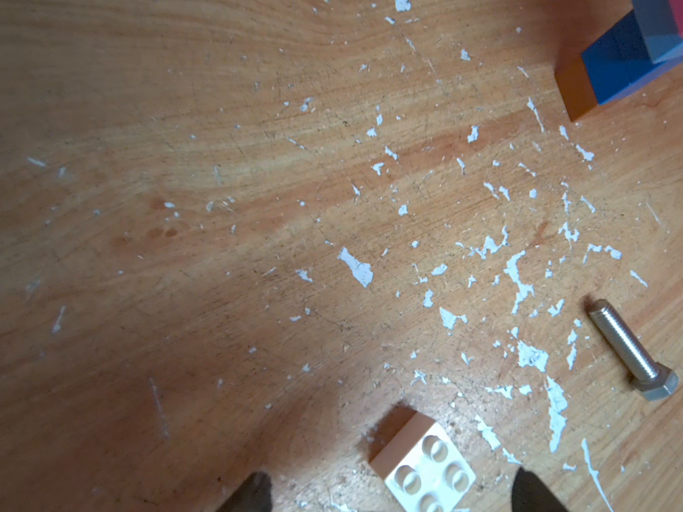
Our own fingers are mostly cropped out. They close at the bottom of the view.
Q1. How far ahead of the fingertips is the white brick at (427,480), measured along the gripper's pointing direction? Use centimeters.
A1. 3.2

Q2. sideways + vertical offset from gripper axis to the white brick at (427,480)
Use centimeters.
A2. 1.6 right and 4.1 down

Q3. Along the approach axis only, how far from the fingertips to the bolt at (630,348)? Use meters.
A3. 0.108

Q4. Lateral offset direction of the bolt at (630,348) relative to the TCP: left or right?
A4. right

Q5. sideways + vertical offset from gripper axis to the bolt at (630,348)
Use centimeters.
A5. 14.7 right and 3.3 down

